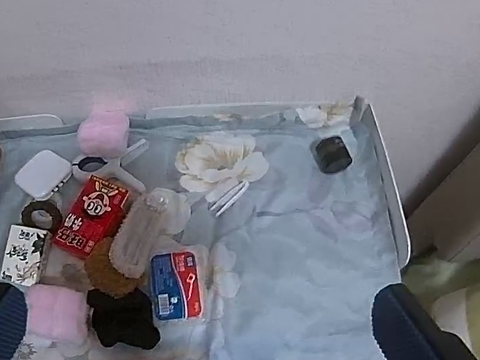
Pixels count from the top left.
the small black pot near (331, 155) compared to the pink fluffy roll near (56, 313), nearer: pink fluffy roll
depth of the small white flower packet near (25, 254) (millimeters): 399
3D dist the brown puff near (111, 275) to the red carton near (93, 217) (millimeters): 72
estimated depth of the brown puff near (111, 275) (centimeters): 36
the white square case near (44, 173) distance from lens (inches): 18
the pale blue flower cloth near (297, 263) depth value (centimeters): 40
